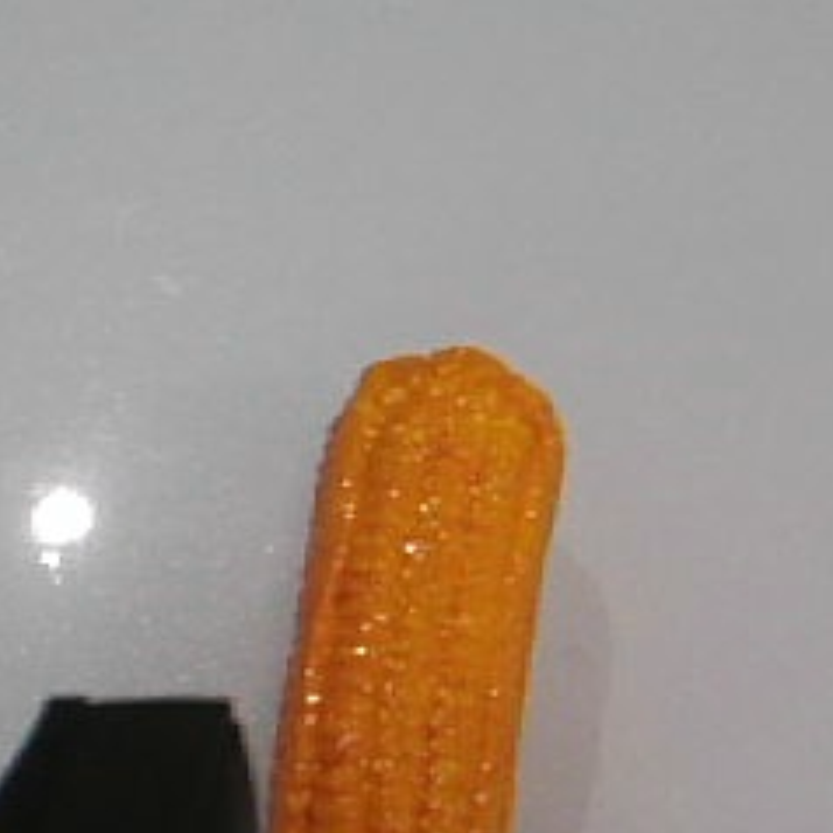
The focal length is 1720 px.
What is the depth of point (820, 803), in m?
0.32
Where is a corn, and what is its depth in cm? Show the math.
Pixel: (442, 467)
Endpoints: (285, 719), (517, 753)
Span in the image = sqrt((517 - 285)^2 + (753 - 719)^2) = 234 px
Actual span: about 3.9 cm
Distance = focal length * actual span / span in the image = 1720 * 3.9 / 234 = 28.7 cm
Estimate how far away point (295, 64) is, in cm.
42.2
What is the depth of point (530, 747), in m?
0.32
